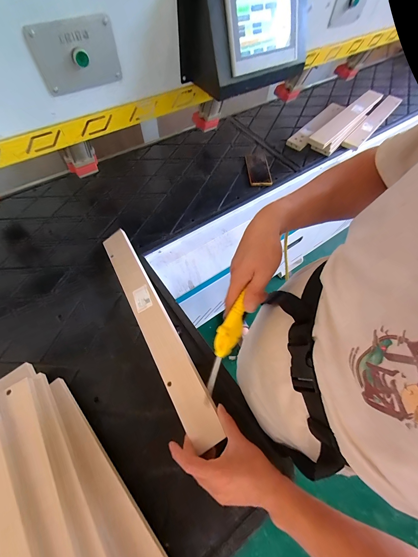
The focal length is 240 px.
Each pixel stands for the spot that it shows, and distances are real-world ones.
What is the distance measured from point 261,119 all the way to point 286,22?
55.2 centimetres

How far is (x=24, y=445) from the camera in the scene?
412 mm

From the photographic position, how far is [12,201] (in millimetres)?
766

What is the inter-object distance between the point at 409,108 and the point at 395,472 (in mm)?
1623

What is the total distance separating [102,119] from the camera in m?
0.56

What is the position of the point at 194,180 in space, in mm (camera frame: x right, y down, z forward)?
(-51, -345, 863)

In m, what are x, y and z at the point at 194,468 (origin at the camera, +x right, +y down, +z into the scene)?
(-0.020, 0.276, 0.355)

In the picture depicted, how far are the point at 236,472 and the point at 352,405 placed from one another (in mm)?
227

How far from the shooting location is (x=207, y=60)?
1.980 ft

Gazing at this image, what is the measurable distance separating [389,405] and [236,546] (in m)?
0.41

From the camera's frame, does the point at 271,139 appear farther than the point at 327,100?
No

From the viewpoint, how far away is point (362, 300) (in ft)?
0.77

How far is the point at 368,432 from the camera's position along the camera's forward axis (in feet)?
0.68

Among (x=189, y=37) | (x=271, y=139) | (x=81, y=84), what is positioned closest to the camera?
(x=81, y=84)

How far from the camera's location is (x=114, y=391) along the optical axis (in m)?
0.51

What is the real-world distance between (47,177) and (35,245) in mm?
474

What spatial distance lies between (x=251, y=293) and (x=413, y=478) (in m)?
0.23

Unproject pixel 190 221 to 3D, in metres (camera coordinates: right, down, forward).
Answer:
(-0.059, -0.177, 0.766)

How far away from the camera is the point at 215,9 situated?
1.595 feet

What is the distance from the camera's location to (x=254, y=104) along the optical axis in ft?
3.54

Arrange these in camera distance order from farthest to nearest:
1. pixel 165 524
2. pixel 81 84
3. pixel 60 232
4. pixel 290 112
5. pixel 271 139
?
1. pixel 290 112
2. pixel 271 139
3. pixel 60 232
4. pixel 81 84
5. pixel 165 524

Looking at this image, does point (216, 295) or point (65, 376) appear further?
point (216, 295)

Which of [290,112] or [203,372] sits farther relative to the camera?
[290,112]
